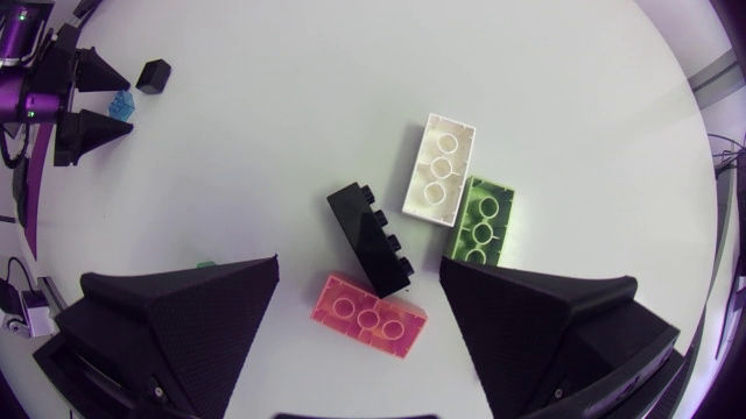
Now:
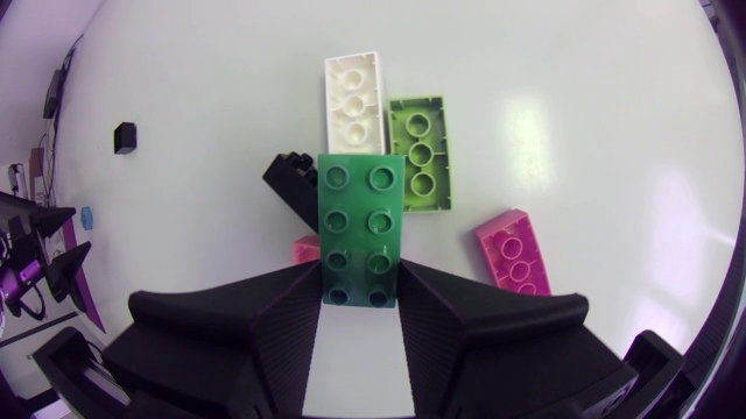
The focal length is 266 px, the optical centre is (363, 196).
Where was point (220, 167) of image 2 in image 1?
[260, 160]
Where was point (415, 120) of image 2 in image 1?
[485, 202]
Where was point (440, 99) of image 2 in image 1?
[512, 192]
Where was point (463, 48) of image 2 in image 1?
[532, 153]
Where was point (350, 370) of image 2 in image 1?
[319, 410]
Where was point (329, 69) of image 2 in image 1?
[429, 123]
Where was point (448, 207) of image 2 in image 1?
hidden
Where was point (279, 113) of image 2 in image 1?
[351, 138]
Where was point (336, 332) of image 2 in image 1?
[322, 371]
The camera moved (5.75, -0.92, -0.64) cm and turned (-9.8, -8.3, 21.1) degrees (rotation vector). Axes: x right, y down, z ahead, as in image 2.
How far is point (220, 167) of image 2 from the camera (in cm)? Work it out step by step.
Same point in image 1: (260, 160)
Lens distortion: too large to triangulate
Depth ≈ 19.3 cm
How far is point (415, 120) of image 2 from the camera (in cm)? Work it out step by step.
Same point in image 1: (485, 202)
Lens distortion: too large to triangulate
Depth ≈ 13.9 cm
